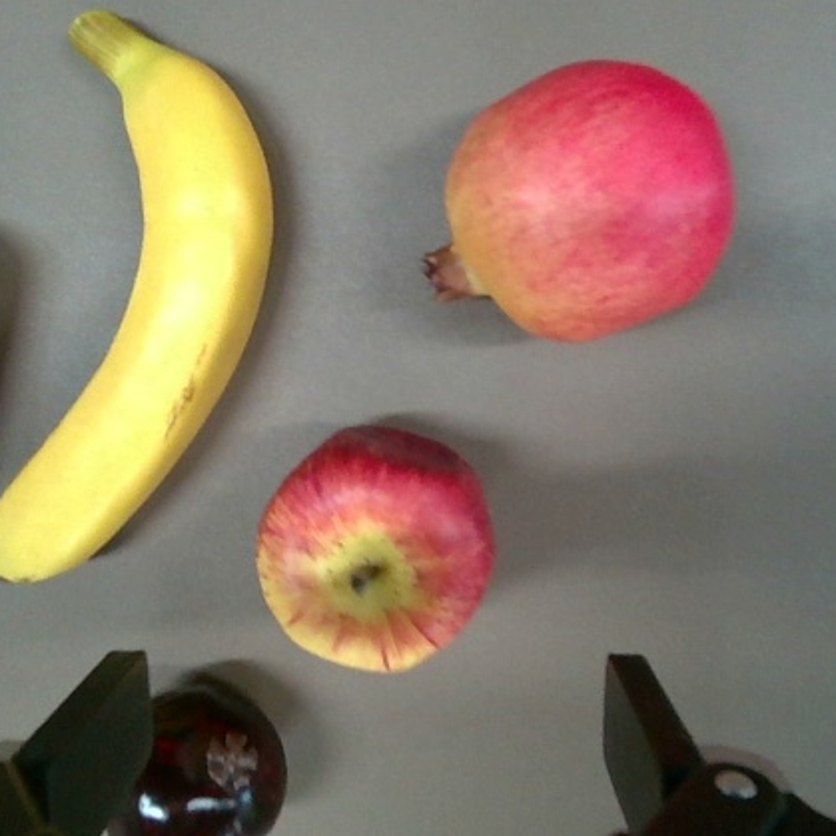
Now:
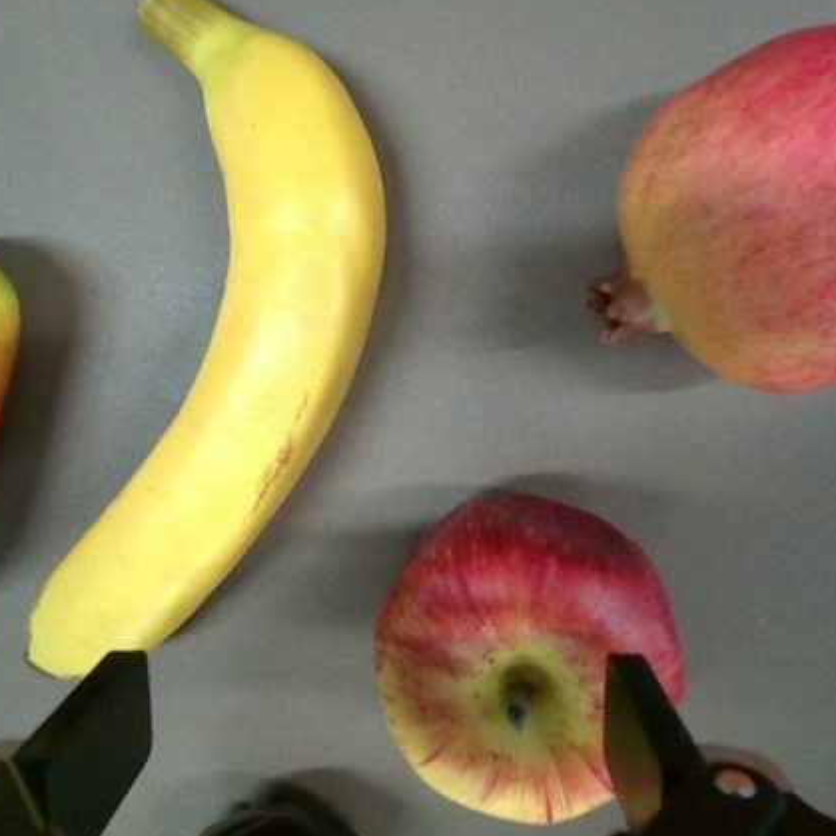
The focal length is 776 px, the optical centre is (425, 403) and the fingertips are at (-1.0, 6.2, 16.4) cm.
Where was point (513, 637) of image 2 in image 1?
[355, 526]
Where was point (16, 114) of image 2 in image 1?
out of view
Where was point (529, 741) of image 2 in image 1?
[369, 604]
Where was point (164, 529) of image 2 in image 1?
[94, 454]
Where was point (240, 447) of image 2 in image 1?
[153, 387]
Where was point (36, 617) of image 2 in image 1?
out of view
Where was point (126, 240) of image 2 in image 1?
[63, 220]
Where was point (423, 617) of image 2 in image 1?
[289, 512]
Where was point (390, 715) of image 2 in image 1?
[265, 589]
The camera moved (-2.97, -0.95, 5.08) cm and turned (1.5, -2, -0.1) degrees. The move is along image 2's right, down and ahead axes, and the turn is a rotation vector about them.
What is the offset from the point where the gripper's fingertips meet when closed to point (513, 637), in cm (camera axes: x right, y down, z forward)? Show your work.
Same point in image 1: (355, 526)
Lens distortion: small
Corrected for the turn = (355, 526) rotated by (-1.5, 2, 0.1) degrees = (382, 546)
Disparity in x = 382 − 513 = -131 px
Pixels from centre = 382 − 425 = -43 px
Depth = (focal length × move right − pixels from centre × move ahead) ÷ disparity = (776 × (-2.97) − (-43) × 5.08) ÷ (-131) = (-2304.72 − (-218.44)) ÷ (-131) = -2086.28 ÷ (-131) = 15.9 cm
Right of the camera = (x − centre x) × depth ÷ focal length = (513 − 425) × 15.9 ÷ 776 = 1.8 cm
Down from the camera = (y − centre y) × depth ÷ focal length = (637 − 403) × 15.9 ÷ 776 = 4.8 cm
Offset = (right, down, depth) − fingertips = (1.8, 4.8, 15.9) − (-1.0, 6.2, 16.4) = (2.8, -1.4, -0.5) cm
Would closing now pinch that exact spot? maybe
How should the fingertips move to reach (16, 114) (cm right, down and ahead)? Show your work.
Same point in image 1: out of view, so can't triangulate
Estimated depth ≈ 22.2 cm
Right of the camera ≈ -11.8 cm
Down from the camera ≈ -8.4 cm
Offset = (right, down, depth) − fingertips = (-11.8, -8.4, 22.2) − (-1.0, 6.2, 16.4) = (-10.8, -14.6, 5.8) cm
Would closing now pinch that exact spot? no
